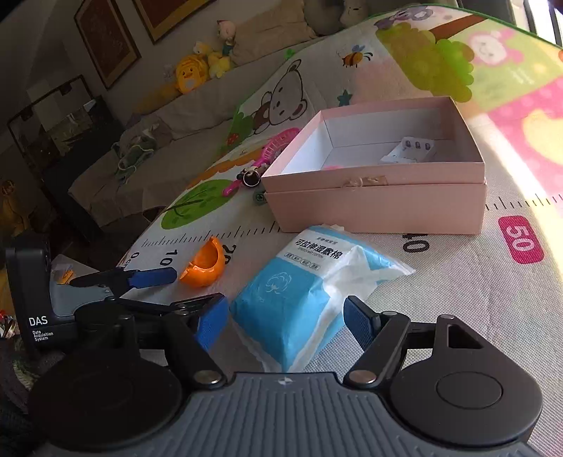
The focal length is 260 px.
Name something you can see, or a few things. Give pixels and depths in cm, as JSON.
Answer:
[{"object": "blister pack", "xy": [410, 149], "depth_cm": 30.3}, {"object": "blue-and-white cotton pad packet", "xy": [310, 292], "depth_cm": 13.3}, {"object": "pink cardboard box", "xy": [380, 207], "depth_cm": 20.4}]

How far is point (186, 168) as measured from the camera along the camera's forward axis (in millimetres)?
962

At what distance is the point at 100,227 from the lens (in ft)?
5.848

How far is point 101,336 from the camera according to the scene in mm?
66

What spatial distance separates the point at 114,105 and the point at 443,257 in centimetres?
283.6

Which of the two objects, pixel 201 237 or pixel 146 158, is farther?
pixel 146 158

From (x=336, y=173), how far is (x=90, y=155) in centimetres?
250.1

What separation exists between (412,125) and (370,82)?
0.710 ft

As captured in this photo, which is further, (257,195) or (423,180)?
(257,195)

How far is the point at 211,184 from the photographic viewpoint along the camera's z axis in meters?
0.473

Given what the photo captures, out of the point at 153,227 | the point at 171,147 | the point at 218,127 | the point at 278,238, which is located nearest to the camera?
the point at 278,238

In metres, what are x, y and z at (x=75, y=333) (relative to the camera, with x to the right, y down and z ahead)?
(-0.156, 0.072, 0.138)

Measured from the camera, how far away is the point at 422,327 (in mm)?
82

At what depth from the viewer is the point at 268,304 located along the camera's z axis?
0.141 m

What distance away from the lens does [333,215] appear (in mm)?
228

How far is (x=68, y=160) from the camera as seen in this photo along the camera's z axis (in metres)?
1.656

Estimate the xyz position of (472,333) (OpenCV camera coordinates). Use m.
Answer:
(0.063, 0.033, 0.067)

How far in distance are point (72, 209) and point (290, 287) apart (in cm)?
240.2
